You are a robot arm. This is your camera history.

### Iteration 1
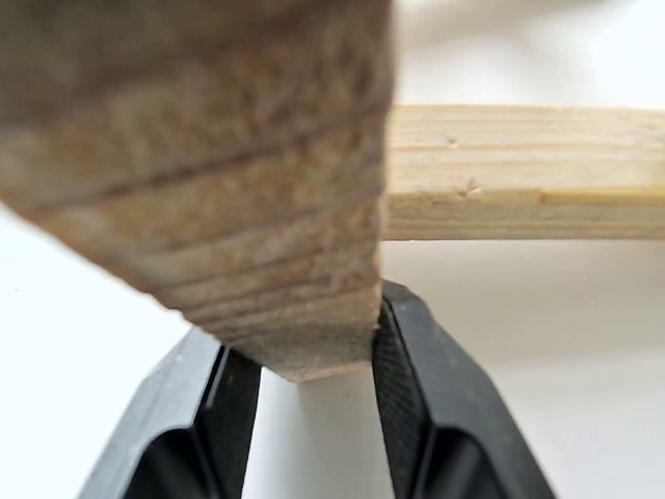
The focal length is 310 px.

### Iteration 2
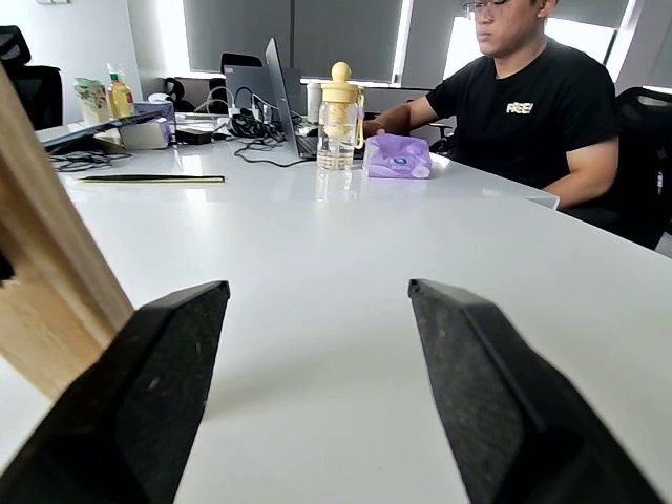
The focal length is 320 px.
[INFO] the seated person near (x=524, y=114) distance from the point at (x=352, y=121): 50.2 centimetres
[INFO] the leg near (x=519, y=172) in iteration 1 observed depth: 7.7 centimetres
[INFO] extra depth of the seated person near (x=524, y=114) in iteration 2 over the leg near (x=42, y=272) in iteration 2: 73.2 centimetres
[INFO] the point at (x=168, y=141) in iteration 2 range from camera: 79.6 centimetres
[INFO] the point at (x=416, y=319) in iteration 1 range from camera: 6.6 centimetres
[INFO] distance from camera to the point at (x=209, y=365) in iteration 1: 6.2 centimetres
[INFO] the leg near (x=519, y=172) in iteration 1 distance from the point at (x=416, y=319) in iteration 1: 4.6 centimetres
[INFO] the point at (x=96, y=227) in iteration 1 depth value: 4.0 centimetres
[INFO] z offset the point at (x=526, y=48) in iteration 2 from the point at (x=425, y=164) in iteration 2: 17.4 centimetres
